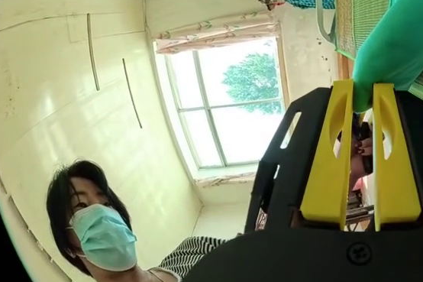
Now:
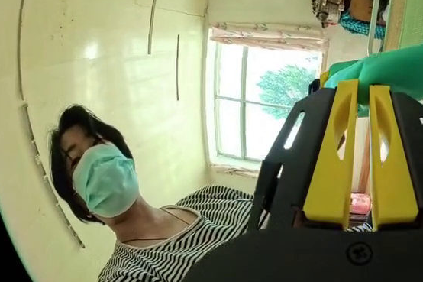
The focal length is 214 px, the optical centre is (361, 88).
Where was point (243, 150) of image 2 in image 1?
[222, 157]
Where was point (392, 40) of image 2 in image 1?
[344, 9]
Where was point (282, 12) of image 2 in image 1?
[224, 4]
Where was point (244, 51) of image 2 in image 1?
[194, 55]
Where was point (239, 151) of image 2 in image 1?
[219, 160]
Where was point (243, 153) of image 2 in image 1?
[223, 160]
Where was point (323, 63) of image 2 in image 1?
[279, 47]
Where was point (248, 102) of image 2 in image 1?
[212, 107]
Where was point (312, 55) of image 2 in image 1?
[267, 41]
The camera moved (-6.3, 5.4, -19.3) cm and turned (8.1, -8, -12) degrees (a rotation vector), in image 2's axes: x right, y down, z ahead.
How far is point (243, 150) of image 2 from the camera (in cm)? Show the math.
In image 1: (222, 157)
Lens distortion: too large to triangulate
Estimated depth ≈ 366.1 cm
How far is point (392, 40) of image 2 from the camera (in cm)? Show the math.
In image 1: (344, 9)
Lens distortion: small
Corrected for the turn = (344, 9) rotated by (-8.1, 8, 12) degrees = (387, 43)
Disparity in x = 387 − 392 = -5 px, too small to triangulate
Estimated depth ≈ 113.3 cm
